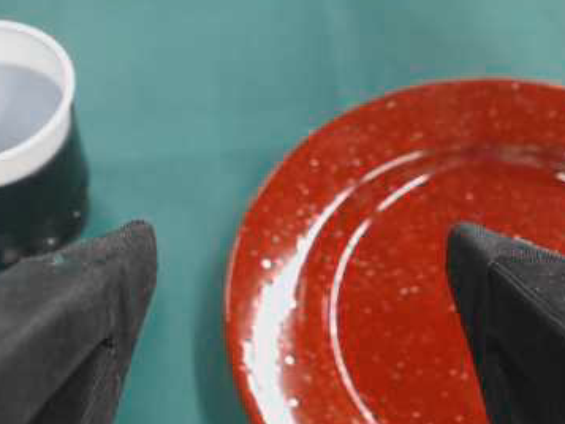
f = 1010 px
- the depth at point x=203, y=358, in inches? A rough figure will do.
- Roughly 17 in.
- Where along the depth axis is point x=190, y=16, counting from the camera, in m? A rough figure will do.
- 0.56 m or so.
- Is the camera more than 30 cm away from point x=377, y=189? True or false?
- True.
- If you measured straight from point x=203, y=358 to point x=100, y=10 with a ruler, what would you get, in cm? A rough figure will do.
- 23 cm
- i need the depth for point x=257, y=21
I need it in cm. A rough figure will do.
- Somewhere near 56 cm.
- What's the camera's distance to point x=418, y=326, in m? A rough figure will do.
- Its depth is about 0.44 m.
